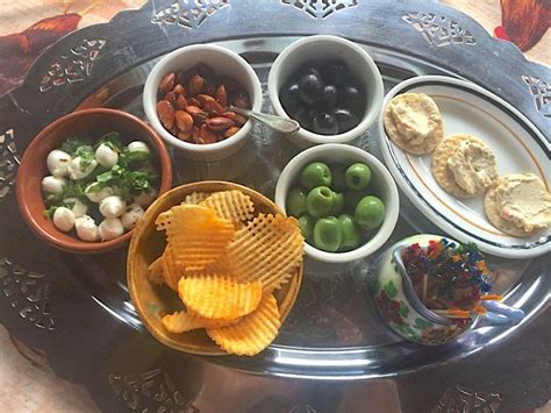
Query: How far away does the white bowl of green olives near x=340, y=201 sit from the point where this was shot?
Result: 75.5 cm
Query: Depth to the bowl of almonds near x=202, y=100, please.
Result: 77.9 cm
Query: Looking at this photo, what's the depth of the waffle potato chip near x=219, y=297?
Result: 69.5 cm
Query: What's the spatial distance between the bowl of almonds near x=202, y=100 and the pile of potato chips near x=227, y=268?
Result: 14.3 cm
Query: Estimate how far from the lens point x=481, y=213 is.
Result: 79.2 cm
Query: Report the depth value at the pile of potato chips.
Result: 71.6 cm
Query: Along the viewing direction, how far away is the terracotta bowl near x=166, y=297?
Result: 72.7 cm
